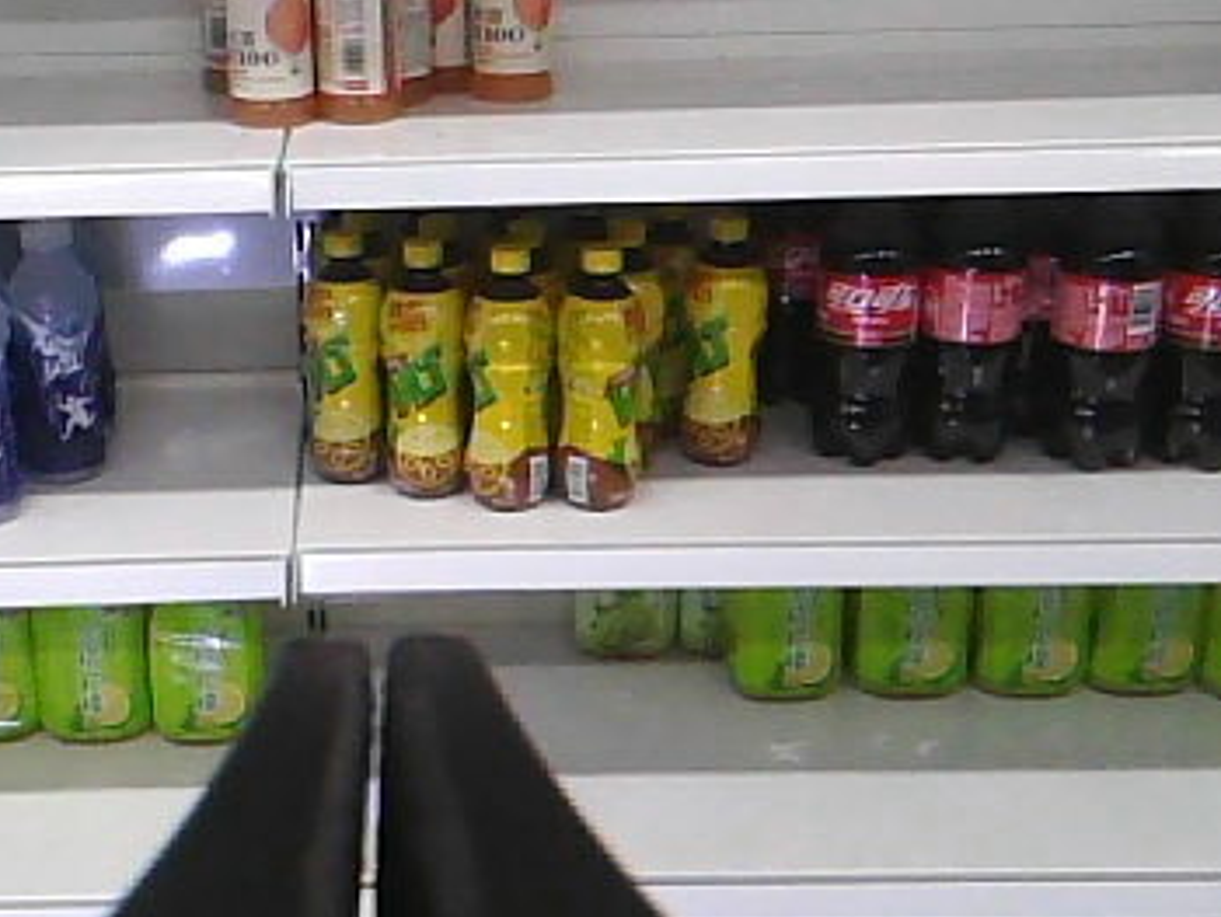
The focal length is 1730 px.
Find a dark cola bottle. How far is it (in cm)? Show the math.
Pixel: (873, 273)
Edge pixels: (817, 329), (911, 337)
Size in pixels = √((911 - 817)² + (337 - 329)²) = 94 px
Actual size ≈ 7.1 cm
Distance from the camera = focal length · actual size / size in pixels = 1730 · 7.1 / 94 = 130.7 cm
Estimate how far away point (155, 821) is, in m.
1.41
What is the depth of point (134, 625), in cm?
147.4
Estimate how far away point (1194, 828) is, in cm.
135.8
